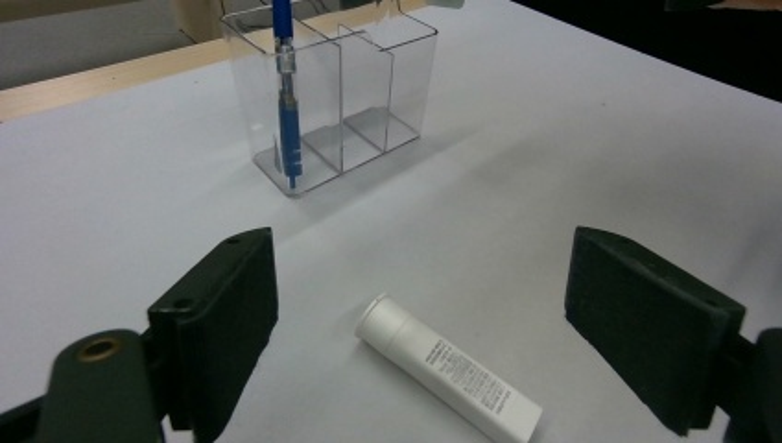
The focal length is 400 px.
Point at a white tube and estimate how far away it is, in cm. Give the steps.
Pixel: (447, 379)
Edges: (434, 394), (463, 353)
Span in the image = √((463 − 434)² + (394 − 353)²) = 50 px
Physical span ≈ 2.2 cm
Depth = focal length × physical span / span in the image = 400 × 2.2 / 50 = 17.6 cm
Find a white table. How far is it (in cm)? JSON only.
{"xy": [592, 139], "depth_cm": 35.1}
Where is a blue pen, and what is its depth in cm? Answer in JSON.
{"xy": [286, 102], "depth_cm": 22.1}
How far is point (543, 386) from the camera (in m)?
0.197
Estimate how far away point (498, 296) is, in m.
0.232
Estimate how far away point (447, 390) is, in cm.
17.5
